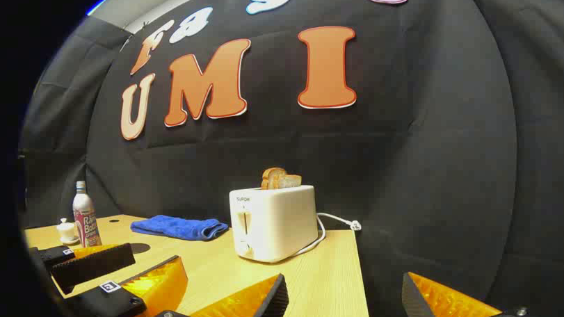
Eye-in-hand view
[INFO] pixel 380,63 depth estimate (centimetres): 54.7
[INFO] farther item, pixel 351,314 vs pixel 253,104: pixel 253,104
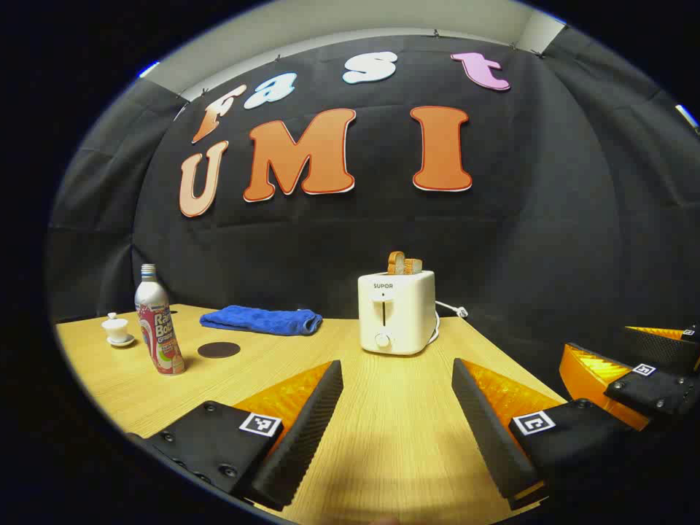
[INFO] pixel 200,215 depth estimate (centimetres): 76.0
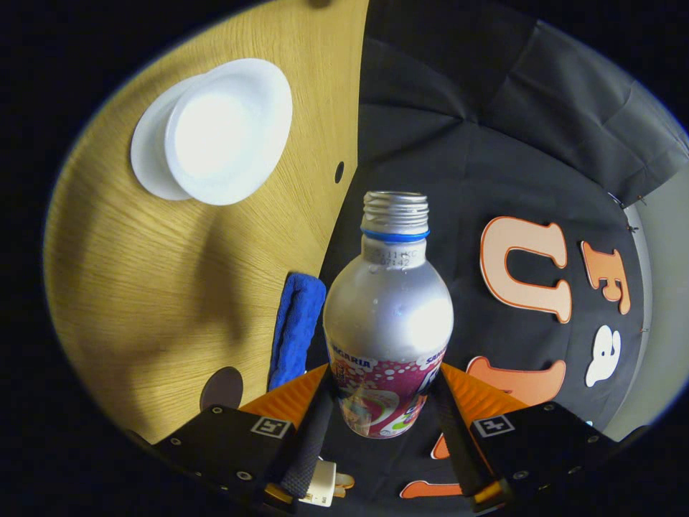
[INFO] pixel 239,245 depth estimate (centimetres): 21.8
